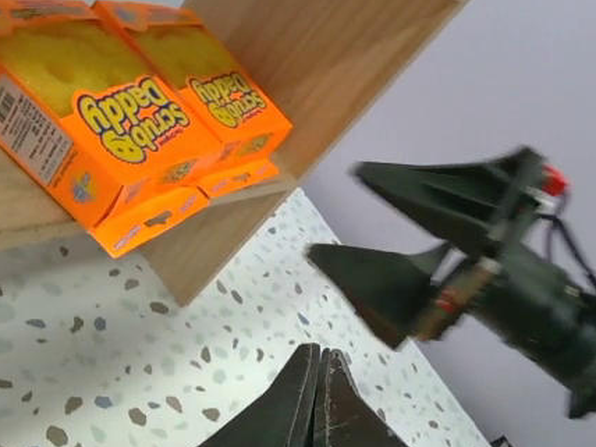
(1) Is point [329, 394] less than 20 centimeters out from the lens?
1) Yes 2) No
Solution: 1
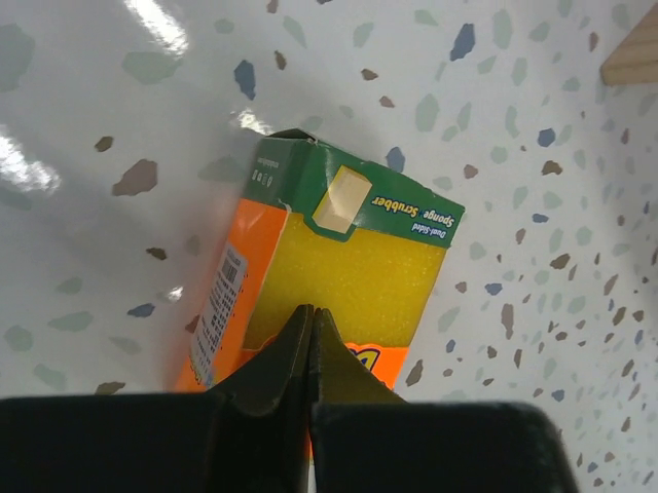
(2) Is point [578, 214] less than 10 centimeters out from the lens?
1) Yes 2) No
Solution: 2
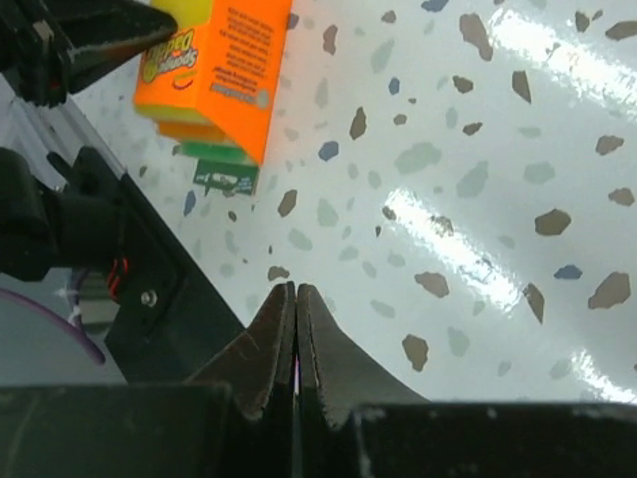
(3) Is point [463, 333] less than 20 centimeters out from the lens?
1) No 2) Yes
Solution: 1
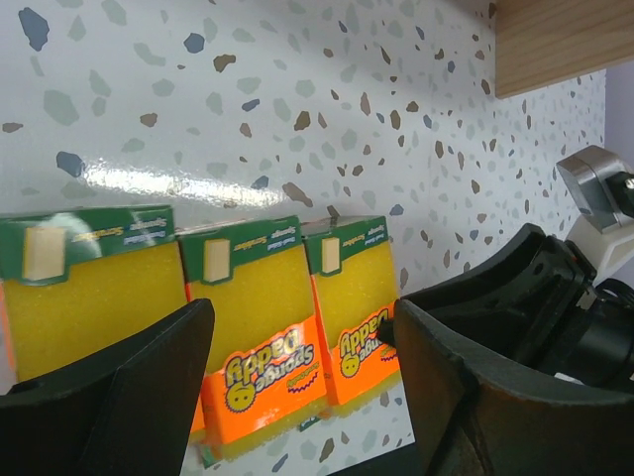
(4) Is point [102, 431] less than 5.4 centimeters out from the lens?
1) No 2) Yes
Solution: 1
